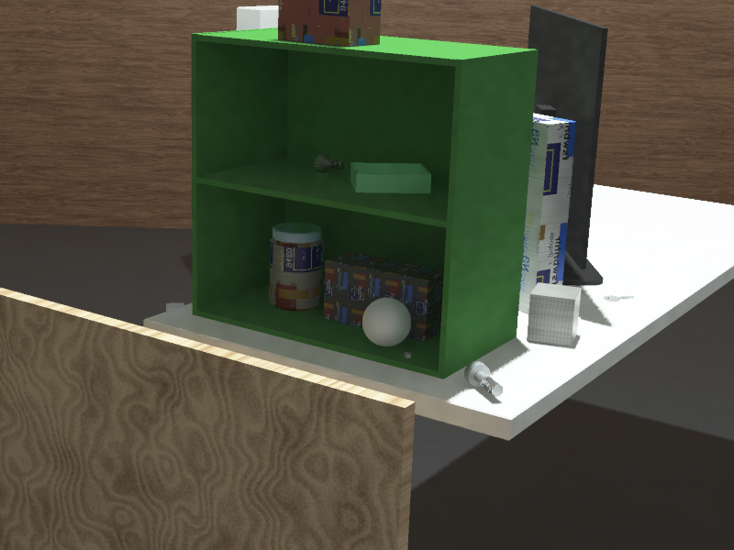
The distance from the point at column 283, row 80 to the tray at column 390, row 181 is 1 foot.
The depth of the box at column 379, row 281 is 5 feet.
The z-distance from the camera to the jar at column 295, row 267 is 6 feet.
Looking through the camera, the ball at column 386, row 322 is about 5 feet away.
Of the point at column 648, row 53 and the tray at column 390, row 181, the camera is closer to the tray at column 390, row 181.
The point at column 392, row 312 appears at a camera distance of 5 feet.
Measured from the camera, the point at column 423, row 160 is 6 feet away.
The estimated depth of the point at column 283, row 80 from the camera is 6 feet.
